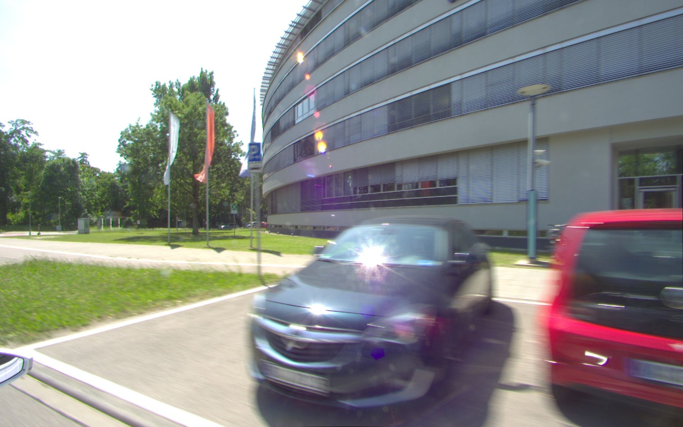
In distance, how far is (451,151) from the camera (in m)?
17.7

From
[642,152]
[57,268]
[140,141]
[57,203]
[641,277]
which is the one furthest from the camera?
[57,203]

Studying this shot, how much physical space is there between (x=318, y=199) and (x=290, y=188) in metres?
6.73

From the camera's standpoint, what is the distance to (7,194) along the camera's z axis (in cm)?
5826

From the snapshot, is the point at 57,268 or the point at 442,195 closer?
the point at 57,268

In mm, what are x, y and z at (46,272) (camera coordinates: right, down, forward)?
(-7666, 1312, 9053)

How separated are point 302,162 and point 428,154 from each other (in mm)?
13605

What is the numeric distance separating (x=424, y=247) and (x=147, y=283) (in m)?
5.73

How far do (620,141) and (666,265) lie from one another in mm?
14290

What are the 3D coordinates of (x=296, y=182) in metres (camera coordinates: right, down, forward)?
(-4.08, -3.24, 31.59)

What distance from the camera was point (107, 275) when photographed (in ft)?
27.5

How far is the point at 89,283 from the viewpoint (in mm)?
7233

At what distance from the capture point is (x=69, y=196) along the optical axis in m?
61.1

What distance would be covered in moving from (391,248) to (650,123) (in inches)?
562

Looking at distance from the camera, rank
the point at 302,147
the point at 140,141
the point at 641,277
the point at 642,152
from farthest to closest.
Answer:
the point at 302,147, the point at 140,141, the point at 642,152, the point at 641,277

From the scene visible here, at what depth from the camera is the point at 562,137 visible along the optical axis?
47.9 feet

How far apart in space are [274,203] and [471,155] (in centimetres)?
2812

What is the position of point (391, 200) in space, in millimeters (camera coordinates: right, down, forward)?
(3038, -1173, 21561)

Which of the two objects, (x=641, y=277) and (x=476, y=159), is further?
(x=476, y=159)

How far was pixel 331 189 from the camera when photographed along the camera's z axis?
27637 millimetres

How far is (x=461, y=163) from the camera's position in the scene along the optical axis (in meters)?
17.9

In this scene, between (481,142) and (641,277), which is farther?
(481,142)

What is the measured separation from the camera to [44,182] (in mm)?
60035
